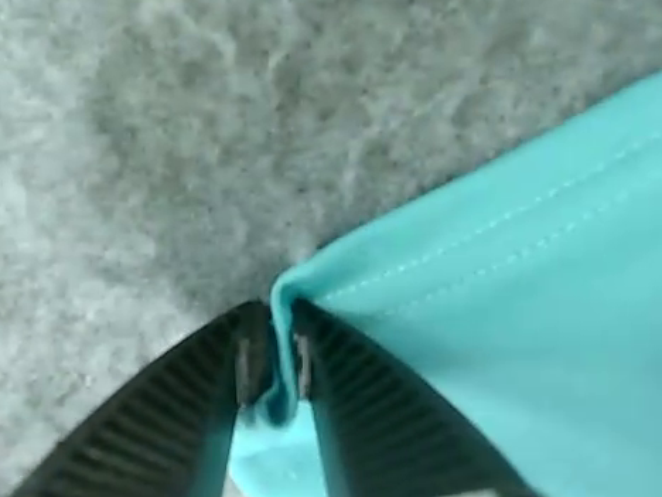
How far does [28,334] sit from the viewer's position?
0.119 meters

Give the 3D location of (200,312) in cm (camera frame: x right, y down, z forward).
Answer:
(-2.4, 1.2, 11.9)

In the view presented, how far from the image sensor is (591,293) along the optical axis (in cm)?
11.5

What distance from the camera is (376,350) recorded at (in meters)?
0.112

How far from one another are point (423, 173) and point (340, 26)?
0.093ft

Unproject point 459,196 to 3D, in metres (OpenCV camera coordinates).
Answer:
(0.022, -0.009, 0.108)

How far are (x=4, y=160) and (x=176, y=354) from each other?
0.139ft

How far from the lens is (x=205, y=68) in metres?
0.098

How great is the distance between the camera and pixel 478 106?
0.104m

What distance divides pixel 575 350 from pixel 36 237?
9.9 cm

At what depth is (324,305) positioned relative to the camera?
0.385 ft

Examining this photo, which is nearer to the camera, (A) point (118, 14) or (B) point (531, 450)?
(A) point (118, 14)

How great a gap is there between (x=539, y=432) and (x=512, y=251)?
1.59 inches

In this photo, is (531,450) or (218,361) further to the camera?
(531,450)

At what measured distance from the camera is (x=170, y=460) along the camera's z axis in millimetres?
89

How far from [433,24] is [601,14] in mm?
26

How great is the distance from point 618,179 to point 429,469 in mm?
56

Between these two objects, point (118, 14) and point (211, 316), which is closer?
point (118, 14)

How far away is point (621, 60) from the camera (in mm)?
102

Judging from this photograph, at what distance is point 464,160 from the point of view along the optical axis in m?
0.108

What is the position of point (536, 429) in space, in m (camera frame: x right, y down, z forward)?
(0.040, 0.035, 0.128)
